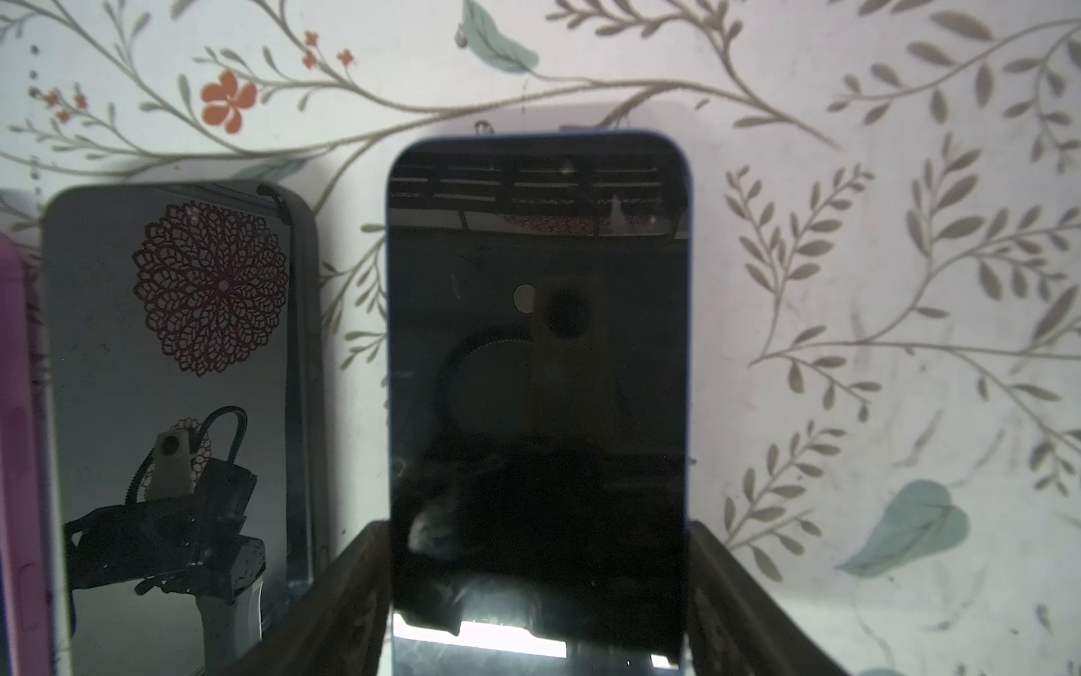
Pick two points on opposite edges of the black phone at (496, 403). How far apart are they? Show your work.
Physical size: about 6.9 cm
Opposite edges: (389, 405), (687, 402)
Size in pixels = sqrt((687 - 389)^2 + (405 - 402)^2) = 298 px
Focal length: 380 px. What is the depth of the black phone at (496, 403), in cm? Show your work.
Distance = focal length * physical size / size in pixels = 380 * 6.9 / 298 = 8.8 cm
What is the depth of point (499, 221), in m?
0.088
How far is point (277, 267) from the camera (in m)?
0.093
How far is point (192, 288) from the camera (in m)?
0.095
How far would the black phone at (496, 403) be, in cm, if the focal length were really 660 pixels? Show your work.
Distance = focal length * physical size / size in pixels = 660 * 6.9 / 298 = 15.3 cm
